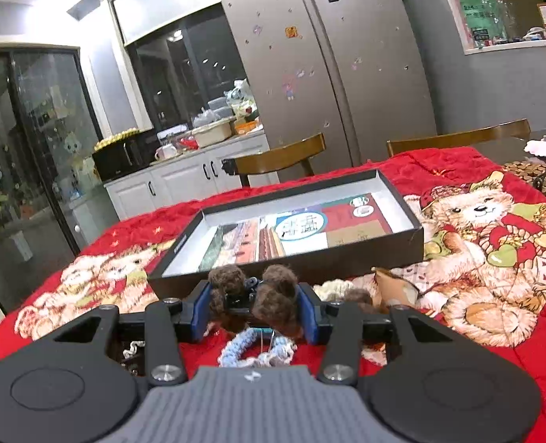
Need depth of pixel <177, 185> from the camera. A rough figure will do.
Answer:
200 cm.
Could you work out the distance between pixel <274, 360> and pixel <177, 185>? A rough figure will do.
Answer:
194 cm.
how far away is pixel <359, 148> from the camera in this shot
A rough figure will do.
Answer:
145 cm.
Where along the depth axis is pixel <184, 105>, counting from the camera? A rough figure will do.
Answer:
223 cm.
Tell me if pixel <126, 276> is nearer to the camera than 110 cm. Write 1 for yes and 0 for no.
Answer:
1
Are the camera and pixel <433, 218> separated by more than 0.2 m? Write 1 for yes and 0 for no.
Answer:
1
